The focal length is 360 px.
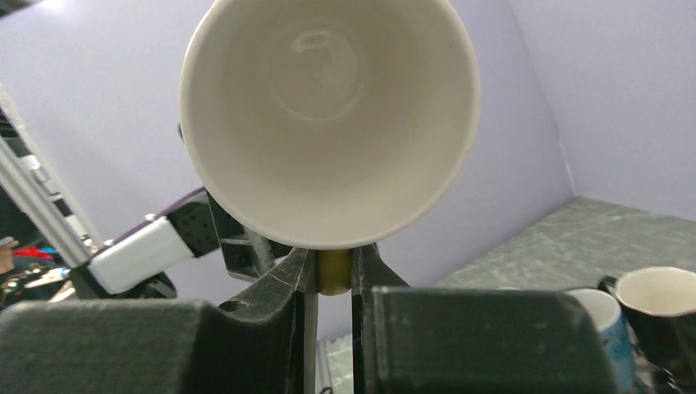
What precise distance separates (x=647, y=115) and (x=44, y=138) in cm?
111.6

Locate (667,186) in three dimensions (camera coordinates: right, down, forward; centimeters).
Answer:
(56.5, -1.5, 63.5)

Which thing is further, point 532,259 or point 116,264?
point 532,259

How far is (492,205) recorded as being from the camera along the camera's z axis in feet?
2.759

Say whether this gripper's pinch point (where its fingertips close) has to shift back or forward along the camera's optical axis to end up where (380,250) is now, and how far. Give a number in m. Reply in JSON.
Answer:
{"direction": "back", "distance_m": 0.032}

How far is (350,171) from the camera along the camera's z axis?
127 mm

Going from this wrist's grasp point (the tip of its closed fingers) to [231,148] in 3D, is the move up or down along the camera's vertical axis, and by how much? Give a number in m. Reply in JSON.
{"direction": "up", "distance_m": 0.033}

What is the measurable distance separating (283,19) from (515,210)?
851 mm

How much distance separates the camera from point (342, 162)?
0.424ft

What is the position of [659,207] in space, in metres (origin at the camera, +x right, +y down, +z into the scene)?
(0.581, 0.023, 0.670)

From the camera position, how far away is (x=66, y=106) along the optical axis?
0.687 metres

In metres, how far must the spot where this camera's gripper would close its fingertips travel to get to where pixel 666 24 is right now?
0.644

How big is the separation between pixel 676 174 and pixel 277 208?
76.8 cm

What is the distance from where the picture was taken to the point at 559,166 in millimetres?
862

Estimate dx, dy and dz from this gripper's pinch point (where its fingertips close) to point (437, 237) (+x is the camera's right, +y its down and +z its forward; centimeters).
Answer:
(19.9, 7.9, 67.8)

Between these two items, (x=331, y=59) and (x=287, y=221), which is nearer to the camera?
(x=287, y=221)

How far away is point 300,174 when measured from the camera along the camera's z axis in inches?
4.81

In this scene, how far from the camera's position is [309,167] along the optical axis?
0.125 m

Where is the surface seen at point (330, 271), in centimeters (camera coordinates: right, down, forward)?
(-0.8, 2.7, 12.5)

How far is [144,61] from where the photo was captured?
69.6cm

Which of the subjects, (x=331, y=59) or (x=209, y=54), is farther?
(x=331, y=59)

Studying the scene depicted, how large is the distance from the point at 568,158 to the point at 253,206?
36.45 inches

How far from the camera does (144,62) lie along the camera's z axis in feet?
2.286

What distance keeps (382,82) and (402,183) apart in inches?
1.61

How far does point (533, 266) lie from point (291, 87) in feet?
2.352

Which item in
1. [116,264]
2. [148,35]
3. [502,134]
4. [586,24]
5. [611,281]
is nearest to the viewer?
[116,264]

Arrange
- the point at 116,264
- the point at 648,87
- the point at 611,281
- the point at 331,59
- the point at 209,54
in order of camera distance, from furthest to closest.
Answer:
the point at 648,87, the point at 611,281, the point at 116,264, the point at 331,59, the point at 209,54
